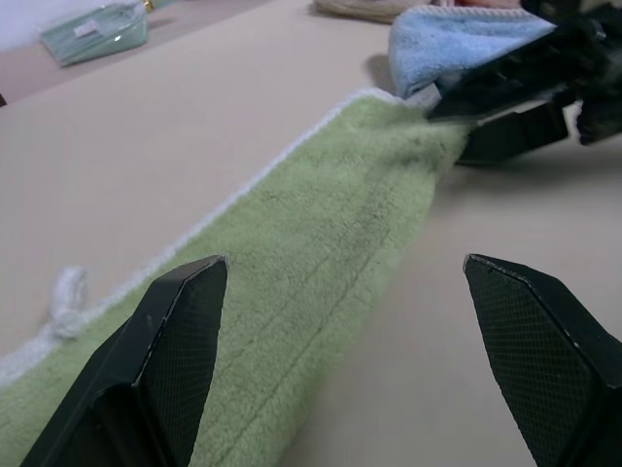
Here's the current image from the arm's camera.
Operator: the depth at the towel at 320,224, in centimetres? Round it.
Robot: Around 20 centimetres
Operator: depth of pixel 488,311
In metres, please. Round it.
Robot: Around 0.09 metres
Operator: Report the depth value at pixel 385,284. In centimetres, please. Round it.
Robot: Around 17 centimetres
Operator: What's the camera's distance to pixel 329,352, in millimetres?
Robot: Around 150 millimetres
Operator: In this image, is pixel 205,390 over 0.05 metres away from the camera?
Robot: Yes
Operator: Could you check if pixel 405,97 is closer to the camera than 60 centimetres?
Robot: Yes
